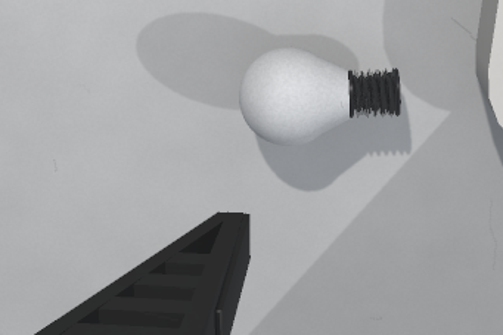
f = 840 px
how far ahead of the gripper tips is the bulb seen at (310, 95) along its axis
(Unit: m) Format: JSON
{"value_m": 0.093}
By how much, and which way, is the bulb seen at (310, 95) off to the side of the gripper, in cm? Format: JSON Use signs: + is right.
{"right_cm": -2.4}
